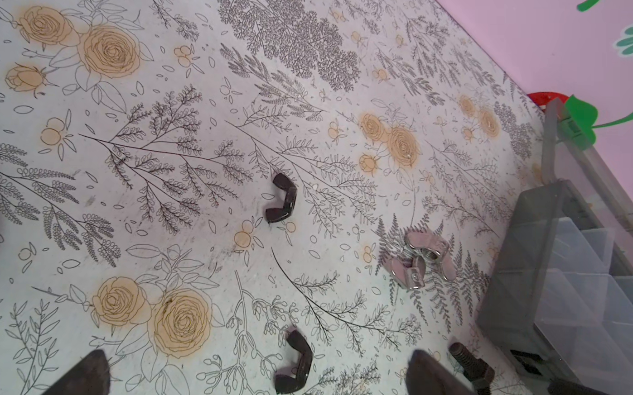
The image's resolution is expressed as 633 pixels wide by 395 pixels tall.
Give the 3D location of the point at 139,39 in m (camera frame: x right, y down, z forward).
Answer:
(-0.133, -0.112, 0.207)

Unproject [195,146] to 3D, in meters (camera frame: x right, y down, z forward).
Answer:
(-0.092, -0.036, 0.215)

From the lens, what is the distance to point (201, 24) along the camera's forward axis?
0.239 metres

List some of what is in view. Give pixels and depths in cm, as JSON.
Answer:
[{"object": "black wing nut", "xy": [304, 361], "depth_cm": 21.2}]

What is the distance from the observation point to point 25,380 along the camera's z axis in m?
0.136

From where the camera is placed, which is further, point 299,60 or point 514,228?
point 514,228

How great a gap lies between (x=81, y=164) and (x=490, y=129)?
18.35 inches

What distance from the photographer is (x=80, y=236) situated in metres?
0.162

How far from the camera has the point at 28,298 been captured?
0.142 m

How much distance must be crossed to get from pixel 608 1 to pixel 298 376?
54.6 centimetres

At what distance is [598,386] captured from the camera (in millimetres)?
379

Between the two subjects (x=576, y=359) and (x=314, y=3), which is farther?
(x=576, y=359)

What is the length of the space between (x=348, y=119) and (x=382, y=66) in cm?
9.0

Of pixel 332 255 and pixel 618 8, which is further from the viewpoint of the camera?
pixel 618 8

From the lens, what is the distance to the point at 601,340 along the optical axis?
0.351 metres

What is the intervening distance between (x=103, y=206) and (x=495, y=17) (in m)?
0.547

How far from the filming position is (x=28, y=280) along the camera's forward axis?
14.4cm

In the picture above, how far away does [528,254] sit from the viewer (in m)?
0.356
